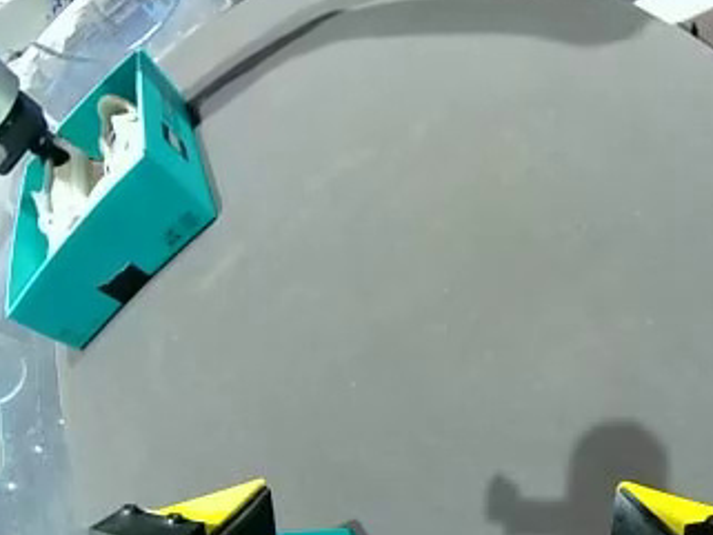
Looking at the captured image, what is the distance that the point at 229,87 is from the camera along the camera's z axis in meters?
0.728

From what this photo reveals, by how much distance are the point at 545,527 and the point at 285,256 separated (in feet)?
1.180

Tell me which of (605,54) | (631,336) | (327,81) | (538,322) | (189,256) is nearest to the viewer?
(631,336)

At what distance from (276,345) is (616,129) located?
398 millimetres

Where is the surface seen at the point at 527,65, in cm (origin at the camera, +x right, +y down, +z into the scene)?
(18.5, -24.2, 48.8)

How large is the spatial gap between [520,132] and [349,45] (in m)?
0.326

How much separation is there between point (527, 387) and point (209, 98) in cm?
67.6

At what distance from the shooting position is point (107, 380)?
0.550 meters

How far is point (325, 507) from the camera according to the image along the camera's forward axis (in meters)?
0.360

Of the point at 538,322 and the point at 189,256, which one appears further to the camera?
the point at 189,256

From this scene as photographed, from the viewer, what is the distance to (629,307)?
32.6 cm

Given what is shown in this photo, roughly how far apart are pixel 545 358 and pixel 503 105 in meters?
0.284

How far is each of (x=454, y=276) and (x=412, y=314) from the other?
0.049 meters

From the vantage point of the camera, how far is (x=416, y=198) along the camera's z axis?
1.509ft

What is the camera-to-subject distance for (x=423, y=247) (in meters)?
0.431

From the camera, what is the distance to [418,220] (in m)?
0.447

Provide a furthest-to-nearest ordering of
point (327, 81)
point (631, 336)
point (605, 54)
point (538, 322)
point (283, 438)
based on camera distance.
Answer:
point (327, 81) > point (605, 54) > point (283, 438) > point (538, 322) > point (631, 336)

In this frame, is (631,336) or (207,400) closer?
(631,336)

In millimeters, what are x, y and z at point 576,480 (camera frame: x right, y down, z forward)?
(155, 154, 288)

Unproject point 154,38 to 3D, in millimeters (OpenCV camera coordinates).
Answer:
(-1799, -1929, 3392)

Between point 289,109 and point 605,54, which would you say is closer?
point 605,54

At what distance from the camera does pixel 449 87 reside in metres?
0.517

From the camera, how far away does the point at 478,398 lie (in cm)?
34.8
